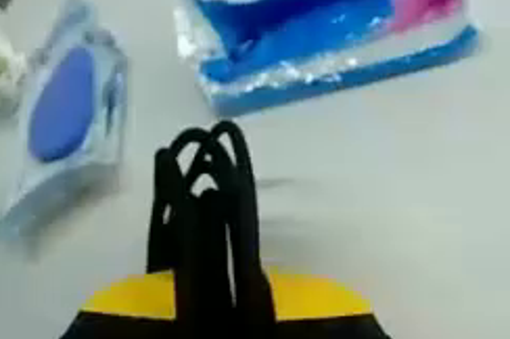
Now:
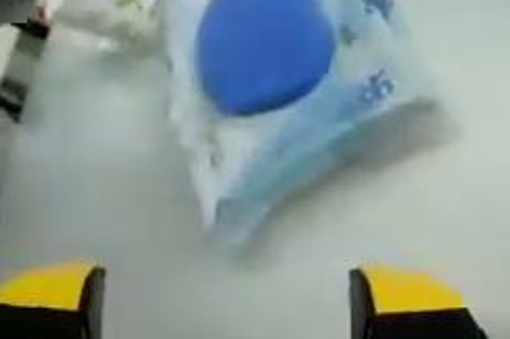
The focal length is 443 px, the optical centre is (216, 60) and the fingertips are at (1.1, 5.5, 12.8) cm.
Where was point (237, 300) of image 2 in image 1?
[19, 278]
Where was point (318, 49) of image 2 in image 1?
[82, 124]
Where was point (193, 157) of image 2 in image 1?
[11, 185]
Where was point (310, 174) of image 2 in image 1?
[52, 199]
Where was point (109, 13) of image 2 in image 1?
out of view
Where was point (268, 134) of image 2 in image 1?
[45, 175]
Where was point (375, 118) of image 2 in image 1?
[76, 170]
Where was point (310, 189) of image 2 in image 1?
[61, 210]
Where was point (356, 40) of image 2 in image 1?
[95, 123]
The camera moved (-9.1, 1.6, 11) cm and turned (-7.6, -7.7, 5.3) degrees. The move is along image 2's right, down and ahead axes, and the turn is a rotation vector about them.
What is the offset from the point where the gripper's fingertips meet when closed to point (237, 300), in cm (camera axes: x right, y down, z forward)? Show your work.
In image 1: (19, 278)
Lens distortion: too large to triangulate
Depth by eye: about 17.1 cm
Right of the camera: about 0.9 cm
Down from the camera: about 10.3 cm
Offset = (right, down, depth) - fingertips = (0.9, 10.3, 17.1) - (1.1, 5.5, 12.8) = (-0.2, 4.8, 4.3) cm
If I closed now, would that point be between the fingertips? no
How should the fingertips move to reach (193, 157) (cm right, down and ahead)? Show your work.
In image 1: (11, 185)
Lens distortion: too large to triangulate
Depth by eye: about 20.9 cm
Right of the camera = (x - centre x) * depth / focal length = (193 - 216) * 20.9 / 443 = -1.1 cm
Down from the camera = (y - centre y) * depth / focal length = (157 - 60) * 20.9 / 443 = 4.6 cm
Offset = (right, down, depth) - fingertips = (-1.1, 4.6, 20.9) - (1.1, 5.5, 12.8) = (-2.2, -0.9, 8.1) cm
If I closed now, would that point be between the fingertips? no
